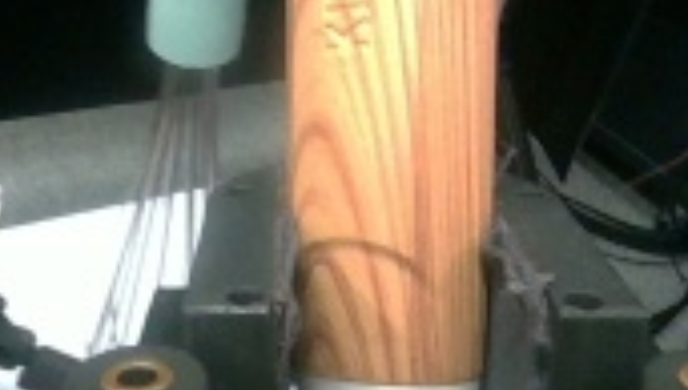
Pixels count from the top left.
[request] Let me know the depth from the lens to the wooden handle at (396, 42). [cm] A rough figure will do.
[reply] 9
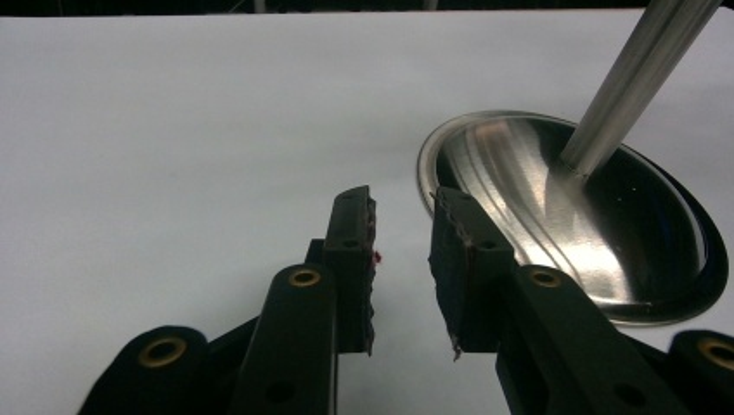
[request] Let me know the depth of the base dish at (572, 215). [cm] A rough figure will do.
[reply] 17
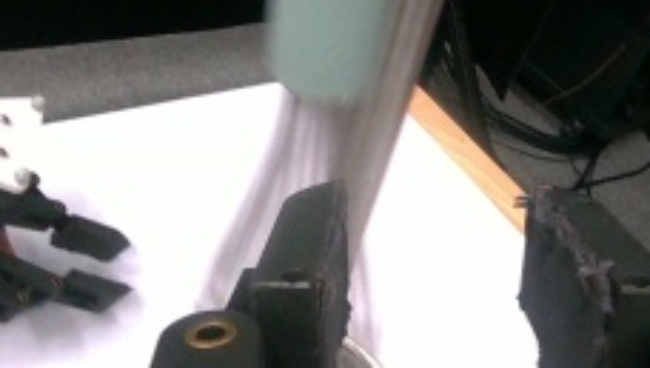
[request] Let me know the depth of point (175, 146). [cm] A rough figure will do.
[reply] 50
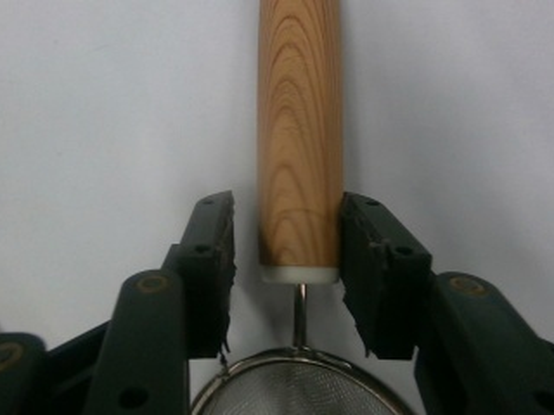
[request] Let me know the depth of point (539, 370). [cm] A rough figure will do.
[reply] 5
